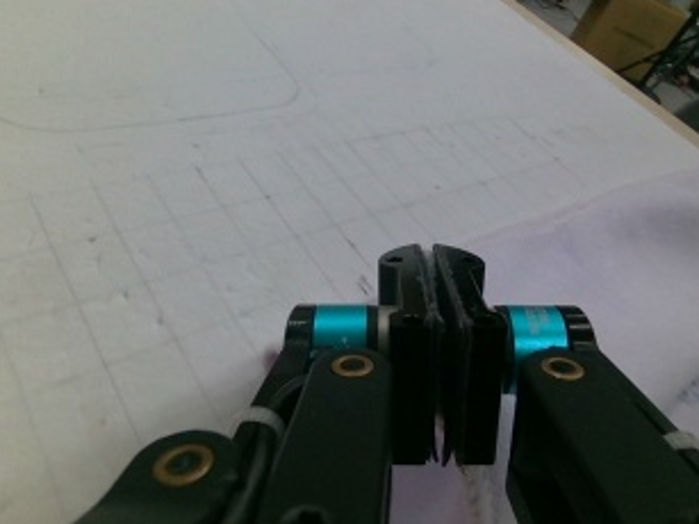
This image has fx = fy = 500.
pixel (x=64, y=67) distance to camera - 225 mm
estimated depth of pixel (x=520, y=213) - 257 mm
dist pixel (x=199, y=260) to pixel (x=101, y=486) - 77 mm
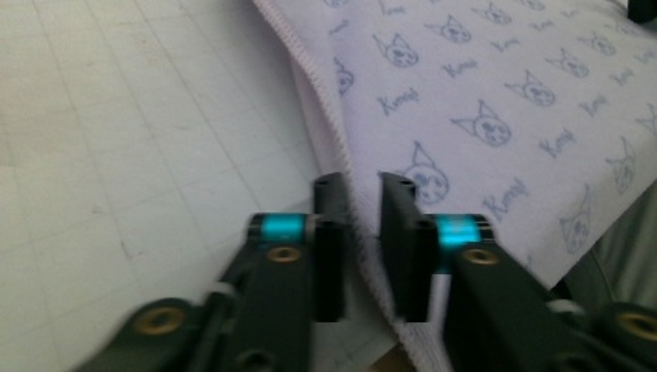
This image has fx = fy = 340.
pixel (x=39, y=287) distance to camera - 87 mm
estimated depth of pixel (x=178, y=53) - 149 mm
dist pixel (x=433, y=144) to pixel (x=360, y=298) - 73 mm
